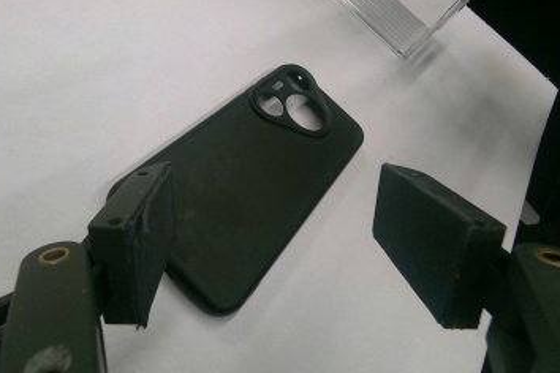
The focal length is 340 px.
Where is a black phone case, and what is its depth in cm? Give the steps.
Pixel: (258, 165)
Opposite edges: (195, 127), (294, 233)
Apparent size = sqrt((294 - 195)^2 + (233 - 127)^2) = 145 px
Physical size: about 7.6 cm
Depth = focal length * physical size / apparent size = 340 * 7.6 / 145 = 17.8 cm
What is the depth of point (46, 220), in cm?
14.3
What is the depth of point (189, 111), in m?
0.199
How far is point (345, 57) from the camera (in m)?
0.289
